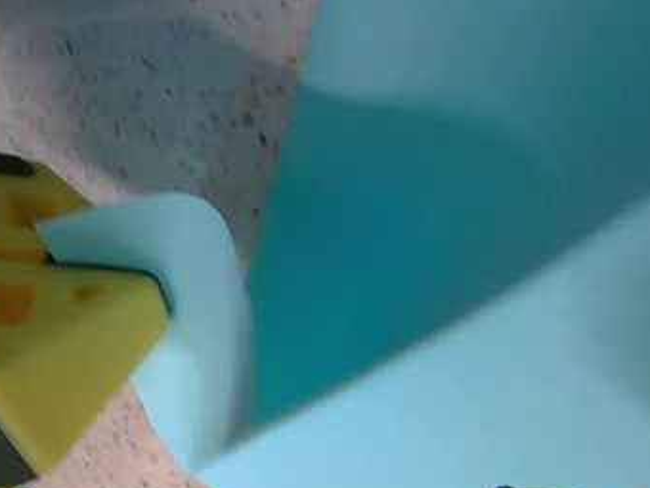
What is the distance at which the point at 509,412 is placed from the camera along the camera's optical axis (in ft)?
0.412

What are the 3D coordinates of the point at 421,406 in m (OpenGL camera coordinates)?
(0.017, -0.030, -0.140)

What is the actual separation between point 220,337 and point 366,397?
0.103 ft

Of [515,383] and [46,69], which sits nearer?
[515,383]

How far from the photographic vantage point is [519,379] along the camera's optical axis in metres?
0.122

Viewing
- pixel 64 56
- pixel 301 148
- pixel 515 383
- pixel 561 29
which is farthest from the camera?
pixel 64 56

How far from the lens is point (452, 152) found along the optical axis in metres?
0.120

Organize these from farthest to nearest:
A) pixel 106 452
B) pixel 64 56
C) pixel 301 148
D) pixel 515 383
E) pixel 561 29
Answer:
pixel 106 452, pixel 64 56, pixel 301 148, pixel 515 383, pixel 561 29

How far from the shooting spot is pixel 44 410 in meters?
0.126

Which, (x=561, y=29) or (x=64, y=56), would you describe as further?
(x=64, y=56)

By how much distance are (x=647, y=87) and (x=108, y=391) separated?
0.102 meters

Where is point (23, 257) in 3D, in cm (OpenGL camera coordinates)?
(-5.6, -0.2, -13.4)

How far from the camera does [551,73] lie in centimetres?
10.4

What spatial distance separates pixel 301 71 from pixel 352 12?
1.7 cm

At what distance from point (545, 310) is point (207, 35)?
8.8cm

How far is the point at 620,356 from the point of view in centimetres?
10.9

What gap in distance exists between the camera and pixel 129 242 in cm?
13.5

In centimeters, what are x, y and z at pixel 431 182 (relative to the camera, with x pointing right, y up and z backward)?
(1.7, 1.0, -12.4)

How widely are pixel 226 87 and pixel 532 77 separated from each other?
0.231ft

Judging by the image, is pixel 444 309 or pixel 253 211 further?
pixel 253 211

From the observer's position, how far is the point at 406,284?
134 mm

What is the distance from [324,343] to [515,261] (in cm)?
5.2

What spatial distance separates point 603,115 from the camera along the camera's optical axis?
10.1 cm
